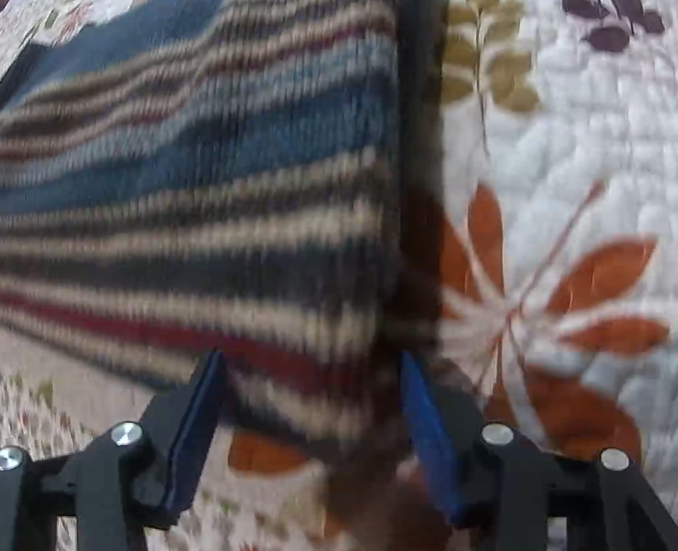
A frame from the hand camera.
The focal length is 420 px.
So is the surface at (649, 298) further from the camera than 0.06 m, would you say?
yep
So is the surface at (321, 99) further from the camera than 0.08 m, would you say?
yep
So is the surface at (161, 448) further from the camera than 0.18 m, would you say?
nope
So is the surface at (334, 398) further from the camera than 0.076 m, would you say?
yep
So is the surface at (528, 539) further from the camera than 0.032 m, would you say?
yep
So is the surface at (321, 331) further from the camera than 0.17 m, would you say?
nope
